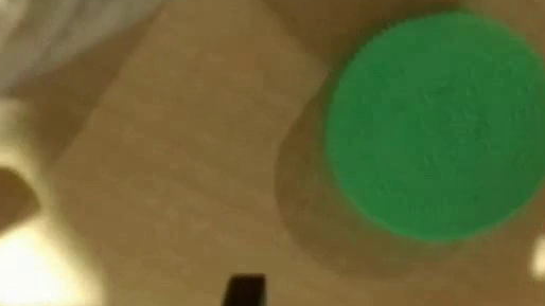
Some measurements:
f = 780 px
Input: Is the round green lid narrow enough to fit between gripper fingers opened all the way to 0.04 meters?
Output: no
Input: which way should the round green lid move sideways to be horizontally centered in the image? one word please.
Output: left
